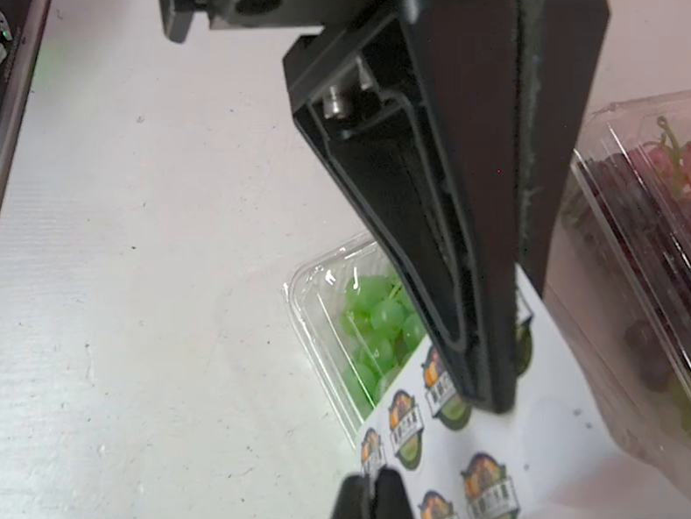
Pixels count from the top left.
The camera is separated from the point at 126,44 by 43.4 centimetres.
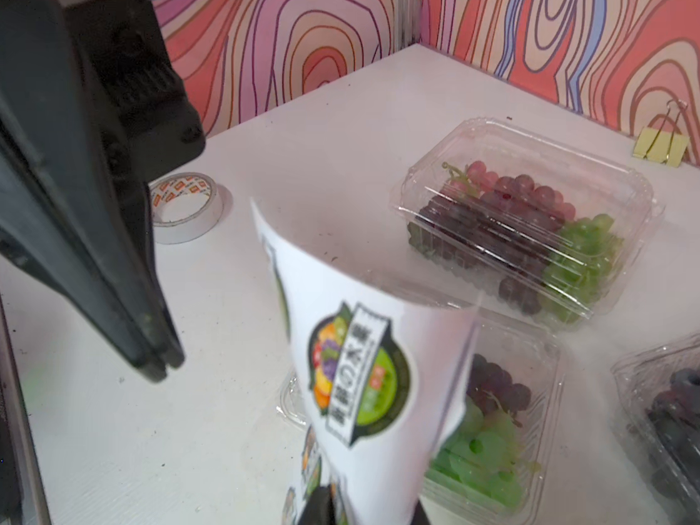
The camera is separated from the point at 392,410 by 8.4 centimetres.
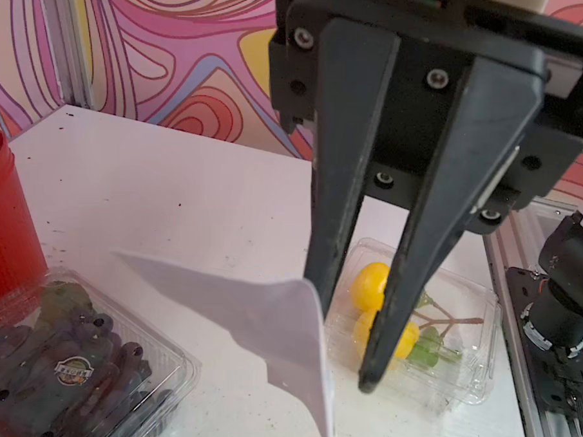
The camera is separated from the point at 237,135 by 80.4 centimetres.
